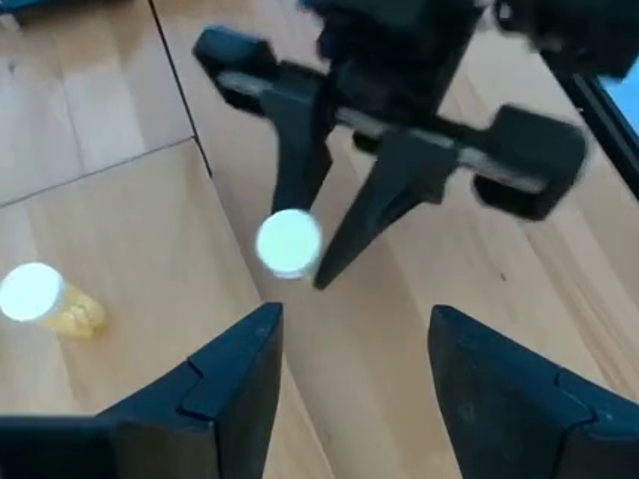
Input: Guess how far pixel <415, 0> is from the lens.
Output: 171 millimetres
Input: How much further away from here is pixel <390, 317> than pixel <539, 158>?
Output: 131 millimetres
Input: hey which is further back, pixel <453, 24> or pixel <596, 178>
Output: pixel <596, 178>
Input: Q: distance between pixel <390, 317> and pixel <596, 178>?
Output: 197 millimetres
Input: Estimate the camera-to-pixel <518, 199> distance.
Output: 230 millimetres
